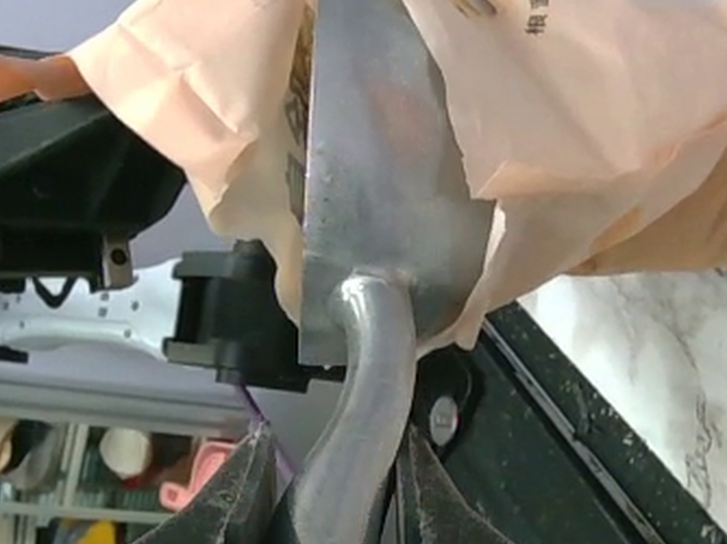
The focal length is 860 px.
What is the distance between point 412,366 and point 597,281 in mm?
269

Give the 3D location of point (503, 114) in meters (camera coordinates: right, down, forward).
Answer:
(0.027, -0.030, 0.166)

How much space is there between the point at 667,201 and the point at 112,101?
12.7 cm

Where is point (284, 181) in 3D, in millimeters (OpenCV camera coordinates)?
(-18, -20, 196)

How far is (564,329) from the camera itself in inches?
16.18

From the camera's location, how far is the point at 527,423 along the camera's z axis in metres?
0.428

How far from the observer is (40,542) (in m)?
2.621

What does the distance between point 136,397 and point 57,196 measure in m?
0.540

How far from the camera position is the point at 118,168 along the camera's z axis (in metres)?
0.270

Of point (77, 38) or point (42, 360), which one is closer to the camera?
point (77, 38)

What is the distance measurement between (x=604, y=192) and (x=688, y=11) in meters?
0.046

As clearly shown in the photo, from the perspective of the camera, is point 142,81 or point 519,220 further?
point 142,81

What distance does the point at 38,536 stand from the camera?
2628mm

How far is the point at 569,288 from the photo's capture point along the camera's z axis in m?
0.414

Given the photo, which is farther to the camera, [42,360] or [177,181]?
[42,360]

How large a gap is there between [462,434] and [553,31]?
336 mm

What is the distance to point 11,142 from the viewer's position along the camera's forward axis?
24.4 cm

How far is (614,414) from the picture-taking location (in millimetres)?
370

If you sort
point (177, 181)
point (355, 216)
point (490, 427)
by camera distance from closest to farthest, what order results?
point (355, 216), point (177, 181), point (490, 427)

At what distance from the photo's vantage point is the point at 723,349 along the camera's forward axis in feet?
1.041

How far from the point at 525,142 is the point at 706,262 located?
0.127 metres

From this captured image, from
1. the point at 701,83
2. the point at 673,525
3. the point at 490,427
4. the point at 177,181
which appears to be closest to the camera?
the point at 701,83

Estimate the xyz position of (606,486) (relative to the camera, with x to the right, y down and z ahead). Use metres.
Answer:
(0.107, 0.095, 0.369)
